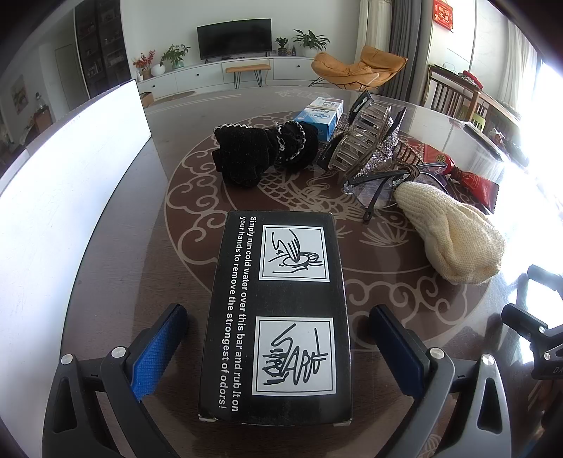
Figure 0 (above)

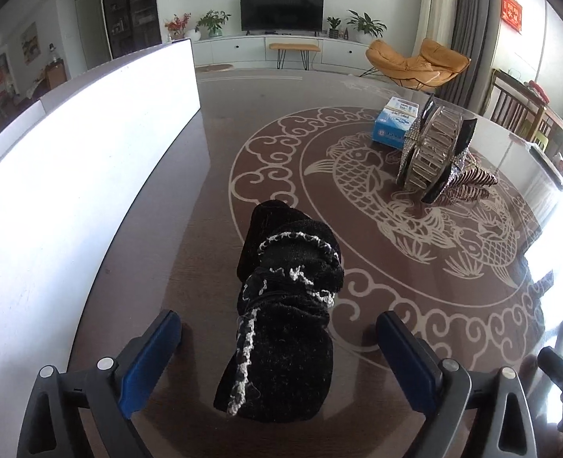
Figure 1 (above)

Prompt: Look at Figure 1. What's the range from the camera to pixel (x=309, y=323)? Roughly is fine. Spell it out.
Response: seven centimetres

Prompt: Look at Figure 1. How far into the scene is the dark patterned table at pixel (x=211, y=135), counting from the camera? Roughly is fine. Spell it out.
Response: twenty-three centimetres

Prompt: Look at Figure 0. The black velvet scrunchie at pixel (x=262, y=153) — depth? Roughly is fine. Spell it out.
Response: fifteen centimetres

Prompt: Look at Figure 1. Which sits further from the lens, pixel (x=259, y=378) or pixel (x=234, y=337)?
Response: pixel (x=234, y=337)

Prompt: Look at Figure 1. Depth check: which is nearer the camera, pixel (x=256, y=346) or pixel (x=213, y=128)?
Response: pixel (x=256, y=346)

